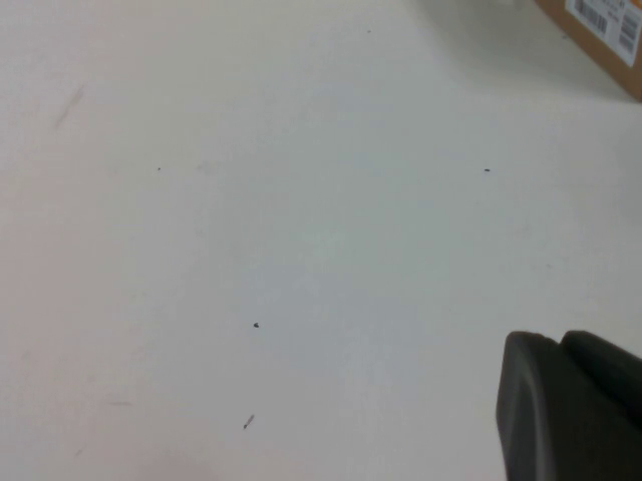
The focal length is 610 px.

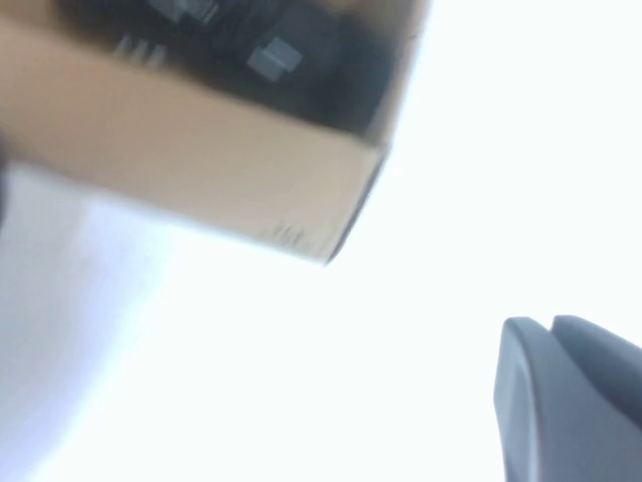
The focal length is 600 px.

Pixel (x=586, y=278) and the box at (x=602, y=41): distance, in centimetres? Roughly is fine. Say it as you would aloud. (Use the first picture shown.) Sixteen centimetres.
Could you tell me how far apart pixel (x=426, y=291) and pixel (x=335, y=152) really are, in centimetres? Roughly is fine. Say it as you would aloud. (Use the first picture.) Eleven centimetres.
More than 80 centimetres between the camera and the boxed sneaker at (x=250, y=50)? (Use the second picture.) No.
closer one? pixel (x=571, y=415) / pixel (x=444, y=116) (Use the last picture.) Pixel (x=571, y=415).
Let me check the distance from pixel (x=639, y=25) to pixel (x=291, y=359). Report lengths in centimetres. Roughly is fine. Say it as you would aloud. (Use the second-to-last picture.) Twenty-six centimetres.
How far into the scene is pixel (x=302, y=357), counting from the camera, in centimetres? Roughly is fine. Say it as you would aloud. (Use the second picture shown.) Thirty-eight centimetres.
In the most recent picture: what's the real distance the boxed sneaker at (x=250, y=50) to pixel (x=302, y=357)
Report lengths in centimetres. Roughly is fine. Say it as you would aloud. Twenty-two centimetres.
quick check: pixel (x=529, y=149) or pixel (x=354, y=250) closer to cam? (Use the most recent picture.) Pixel (x=354, y=250).
